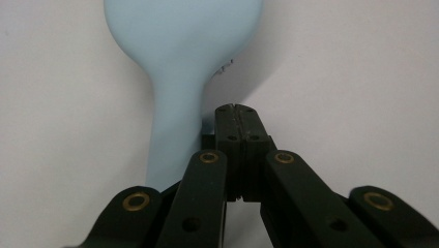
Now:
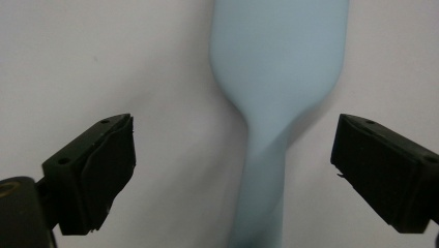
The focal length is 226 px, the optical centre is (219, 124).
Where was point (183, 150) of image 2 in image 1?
[96, 129]
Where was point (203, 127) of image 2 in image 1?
[121, 102]
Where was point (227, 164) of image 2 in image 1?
[147, 144]
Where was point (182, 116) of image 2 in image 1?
[98, 91]
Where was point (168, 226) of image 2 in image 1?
[72, 221]
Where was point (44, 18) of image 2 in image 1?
out of view
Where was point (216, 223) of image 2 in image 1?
hidden
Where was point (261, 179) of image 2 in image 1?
[162, 149]
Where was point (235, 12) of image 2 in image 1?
out of view
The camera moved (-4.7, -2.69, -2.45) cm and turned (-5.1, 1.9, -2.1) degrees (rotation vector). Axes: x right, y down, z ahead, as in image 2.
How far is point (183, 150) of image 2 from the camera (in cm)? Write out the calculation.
Same point in image 1: (96, 129)
Lens distortion: small
With the camera's turn undone = (96, 129) rotated by (5.1, -1.9, 2.1) degrees = (86, 104)
Parallax in x = 86 - 183 = -97 px
Pixels from centre = 86 - 219 = -133 px
Depth = (focal length · move right - pixels from centre · move ahead) / parallax = (226 · (-4.7) - (-133) · (-2.45)) / (-97) = (-1062.2 - 325.85) / (-97) = -1388.05 / (-97) = 14.3 cm
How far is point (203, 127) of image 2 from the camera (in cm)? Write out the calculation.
Same point in image 1: (121, 102)
Lens distortion: small
With the camera's turn undone = (121, 102) rotated by (5.1, -1.9, 2.1) degrees = (112, 77)
Parallax in x = 112 - 203 = -91 px
Pixels from centre = 112 - 219 = -107 px
Depth = (focal length · move right - pixels from centre · move ahead) / parallax = (226 · (-4.7) - (-107) · (-2.45)) / (-91) = (-1062.2 - 262.15) / (-91) = -1324.35 / (-91) = 14.6 cm
